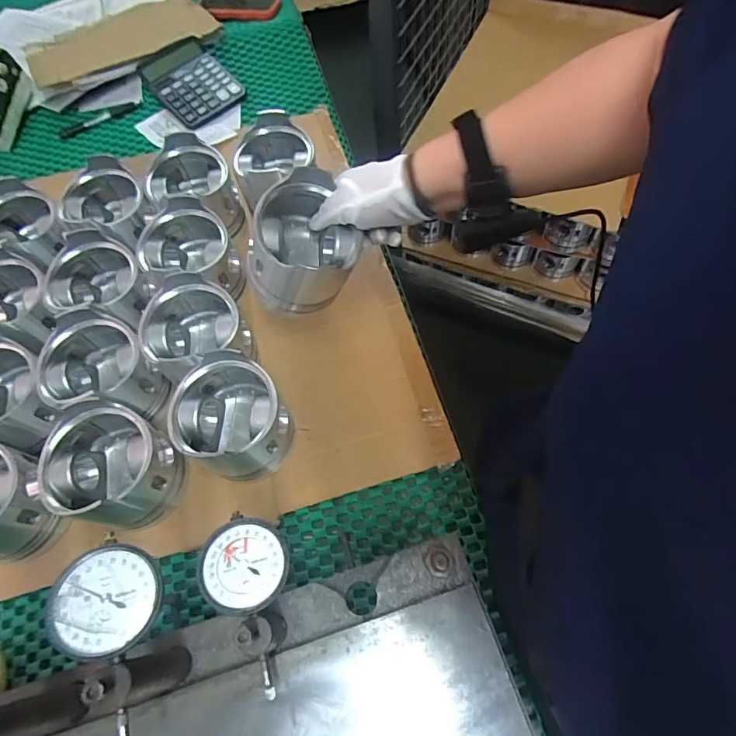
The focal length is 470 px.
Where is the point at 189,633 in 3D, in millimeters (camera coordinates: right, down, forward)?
(-125, 186, 327)

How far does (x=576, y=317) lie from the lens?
1228mm

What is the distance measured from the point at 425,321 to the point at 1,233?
4.007 ft

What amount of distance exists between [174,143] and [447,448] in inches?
19.63

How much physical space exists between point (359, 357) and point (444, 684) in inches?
13.54

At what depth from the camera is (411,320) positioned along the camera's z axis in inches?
22.72

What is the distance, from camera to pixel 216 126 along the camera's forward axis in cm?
76.3

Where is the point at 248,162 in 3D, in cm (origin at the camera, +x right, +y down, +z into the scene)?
(-15.6, -26.8, 60.7)

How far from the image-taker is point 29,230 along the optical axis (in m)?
0.612

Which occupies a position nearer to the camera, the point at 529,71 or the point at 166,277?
the point at 166,277

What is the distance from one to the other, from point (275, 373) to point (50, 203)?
1.154ft

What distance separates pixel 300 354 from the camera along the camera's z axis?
566 mm

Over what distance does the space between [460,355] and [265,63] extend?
1.116 meters

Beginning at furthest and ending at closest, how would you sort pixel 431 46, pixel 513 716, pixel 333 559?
1. pixel 431 46
2. pixel 333 559
3. pixel 513 716

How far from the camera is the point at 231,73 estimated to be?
0.830m

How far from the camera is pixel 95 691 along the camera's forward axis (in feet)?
0.729

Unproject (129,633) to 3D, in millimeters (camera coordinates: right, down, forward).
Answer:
(-127, 141, 247)

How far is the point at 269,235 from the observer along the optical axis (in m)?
0.435

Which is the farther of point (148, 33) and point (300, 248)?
point (148, 33)

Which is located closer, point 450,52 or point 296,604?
point 296,604

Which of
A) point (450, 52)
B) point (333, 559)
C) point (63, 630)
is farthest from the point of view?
point (450, 52)

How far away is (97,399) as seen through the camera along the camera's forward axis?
0.436 m

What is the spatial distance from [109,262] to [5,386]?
18.4cm
